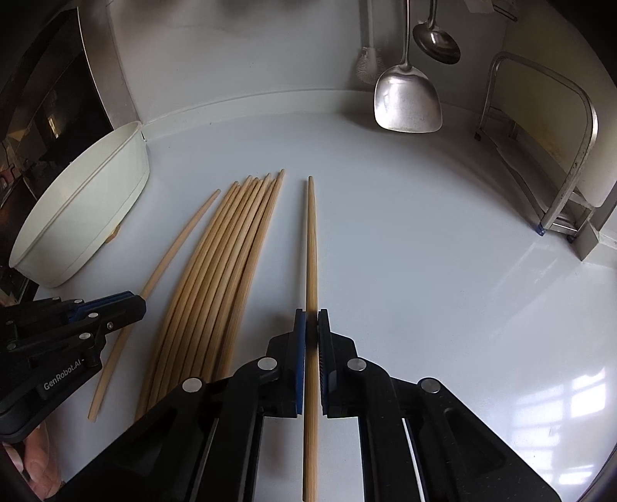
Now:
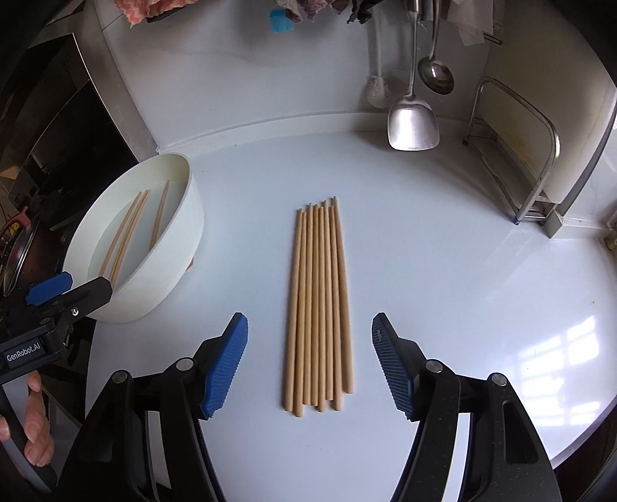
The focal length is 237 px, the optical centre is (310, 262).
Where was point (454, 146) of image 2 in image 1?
[464, 137]
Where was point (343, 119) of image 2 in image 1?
[329, 97]
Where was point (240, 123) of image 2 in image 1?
[218, 99]
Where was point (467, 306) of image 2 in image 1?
[455, 350]
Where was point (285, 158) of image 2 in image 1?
[250, 134]
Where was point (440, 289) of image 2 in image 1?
[411, 314]
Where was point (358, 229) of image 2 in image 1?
[300, 210]
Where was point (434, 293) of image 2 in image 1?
[398, 319]
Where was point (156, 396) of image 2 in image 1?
on the gripper
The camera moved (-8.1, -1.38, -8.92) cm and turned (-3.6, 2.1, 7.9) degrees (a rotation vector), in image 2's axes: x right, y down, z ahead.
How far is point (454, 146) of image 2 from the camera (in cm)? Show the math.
Same point in image 1: (464, 137)
Lens distortion: too large to triangulate
Estimated depth ≈ 35.6 cm
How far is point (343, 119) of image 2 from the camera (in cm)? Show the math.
Same point in image 1: (329, 97)
Lens distortion: too large to triangulate
Estimated depth ≈ 38.0 cm
